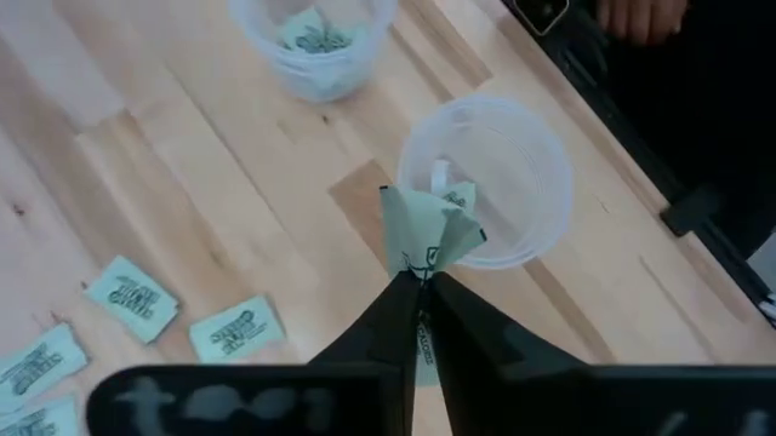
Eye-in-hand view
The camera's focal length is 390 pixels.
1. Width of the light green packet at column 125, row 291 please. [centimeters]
4 cm
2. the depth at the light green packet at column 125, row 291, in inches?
11 in
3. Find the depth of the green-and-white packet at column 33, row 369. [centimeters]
27 cm
